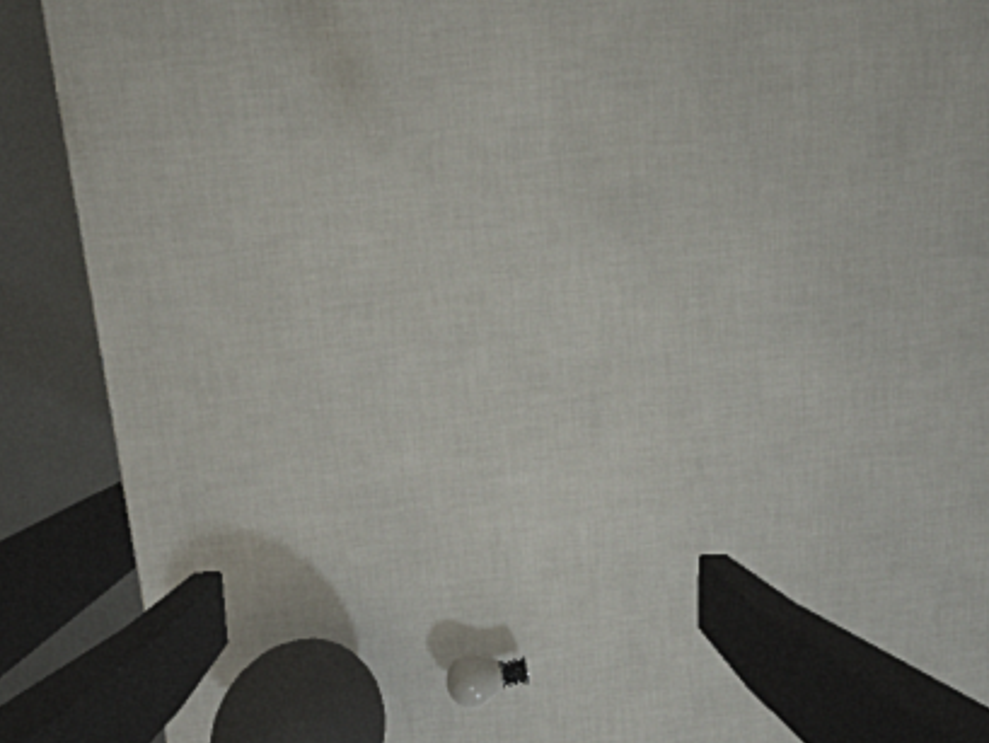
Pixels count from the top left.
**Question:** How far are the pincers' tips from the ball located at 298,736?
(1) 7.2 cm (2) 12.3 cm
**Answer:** 2

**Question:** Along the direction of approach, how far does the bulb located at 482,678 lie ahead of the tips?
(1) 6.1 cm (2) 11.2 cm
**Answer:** 2

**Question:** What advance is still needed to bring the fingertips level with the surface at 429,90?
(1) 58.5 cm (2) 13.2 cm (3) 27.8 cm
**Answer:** 2

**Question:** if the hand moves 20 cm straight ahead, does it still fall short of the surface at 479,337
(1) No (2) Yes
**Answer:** 1

